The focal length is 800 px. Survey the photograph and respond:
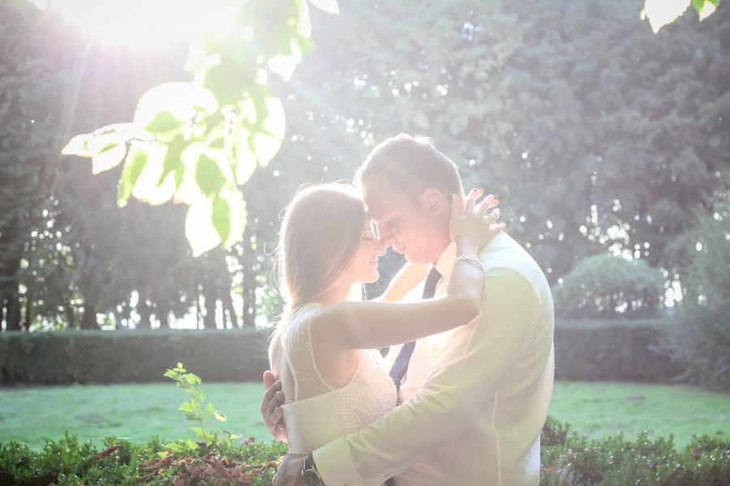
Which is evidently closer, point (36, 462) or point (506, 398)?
point (506, 398)

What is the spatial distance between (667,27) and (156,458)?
69.8ft

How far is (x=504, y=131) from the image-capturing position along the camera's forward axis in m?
23.1

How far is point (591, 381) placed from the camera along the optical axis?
1600 centimetres

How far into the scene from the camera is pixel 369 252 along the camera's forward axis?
290cm

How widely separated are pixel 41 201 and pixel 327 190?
2107 cm

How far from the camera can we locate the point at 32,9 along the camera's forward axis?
2047 cm

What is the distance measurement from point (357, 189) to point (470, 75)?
2147 cm

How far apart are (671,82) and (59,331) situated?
17.6m

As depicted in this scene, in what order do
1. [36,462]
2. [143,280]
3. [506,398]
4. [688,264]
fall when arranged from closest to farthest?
1. [506,398]
2. [36,462]
3. [688,264]
4. [143,280]

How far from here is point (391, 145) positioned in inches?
123

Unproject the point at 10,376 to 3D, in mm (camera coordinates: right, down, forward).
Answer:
(-7406, 2791, 16656)

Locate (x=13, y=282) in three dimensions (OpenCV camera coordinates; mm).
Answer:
(-9852, 1102, 22312)

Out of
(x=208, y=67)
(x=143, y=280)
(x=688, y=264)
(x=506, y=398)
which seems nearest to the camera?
(x=208, y=67)

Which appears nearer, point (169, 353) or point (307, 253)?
point (307, 253)

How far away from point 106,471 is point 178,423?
26.4 feet

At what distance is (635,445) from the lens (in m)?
4.93

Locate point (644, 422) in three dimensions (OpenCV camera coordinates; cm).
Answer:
(408, 263, 1164)

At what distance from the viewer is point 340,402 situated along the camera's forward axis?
8.63ft

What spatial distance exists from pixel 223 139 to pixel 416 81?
2184 cm

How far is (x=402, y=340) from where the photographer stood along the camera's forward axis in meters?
2.54

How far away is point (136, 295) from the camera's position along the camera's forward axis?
2245 cm

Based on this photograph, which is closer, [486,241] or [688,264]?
[486,241]
